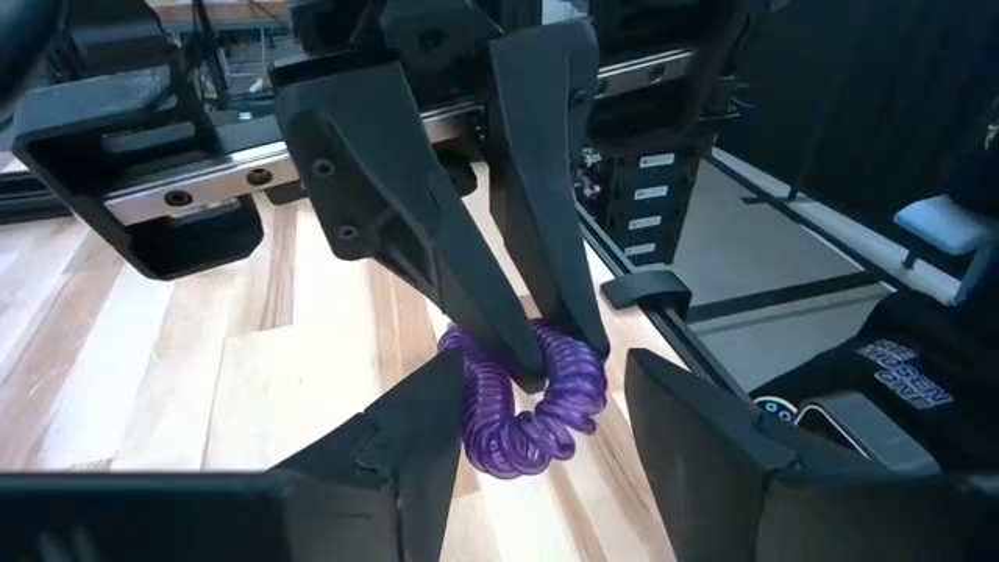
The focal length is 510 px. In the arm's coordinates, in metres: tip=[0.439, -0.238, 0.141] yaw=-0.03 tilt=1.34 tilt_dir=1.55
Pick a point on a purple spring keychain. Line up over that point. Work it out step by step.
Purple spring keychain: pixel (522, 422)
Spot straight below the gripper: (549, 374)
Error right in the image ≈ -0.007 m
Error up in the image ≈ -0.016 m
Image right, in the arm's axes = (cos(yaw), sin(yaw)) = (cos(-0.03), sin(-0.03)) = (1.000, -0.030)
Image up, in the arm's axes = (-sin(yaw), cos(yaw)) = (0.030, 1.000)
Move = error right · image right + error up · image up = -0.007 · (1.000, -0.030) + (-0.016) · (0.030, 1.000) = (-0.007, -0.016) m
Goal = tip + move = (0.439, -0.238) + (-0.007, -0.016) = (0.432, -0.254) m
Distance to move = √((-0.007)² + (-0.016)²) = 0.017 m
Lined up already (within 0.02 m)? 0.017 < 0.02, so yes
